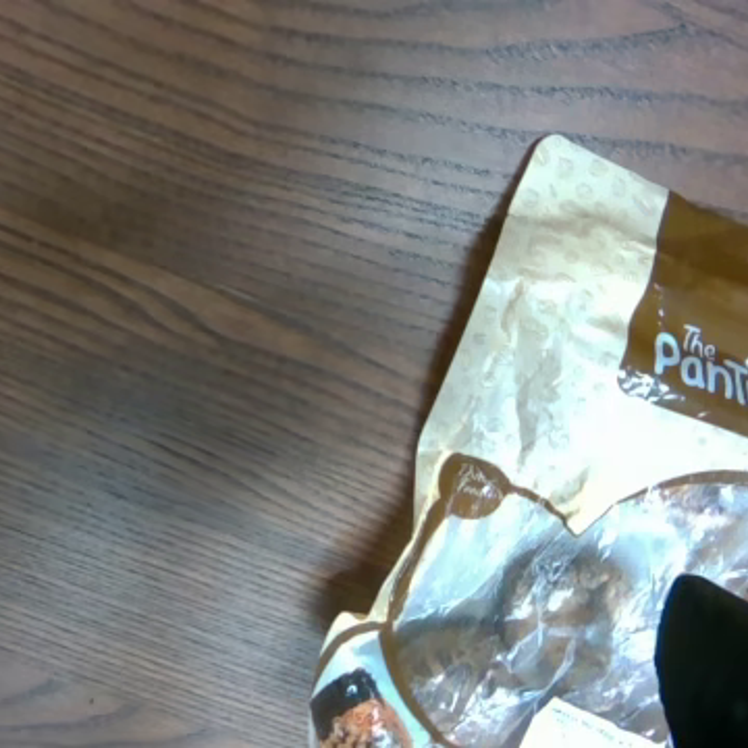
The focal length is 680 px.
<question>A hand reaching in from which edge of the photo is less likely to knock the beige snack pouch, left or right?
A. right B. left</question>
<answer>B</answer>
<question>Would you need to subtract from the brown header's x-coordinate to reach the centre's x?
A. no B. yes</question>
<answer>B</answer>
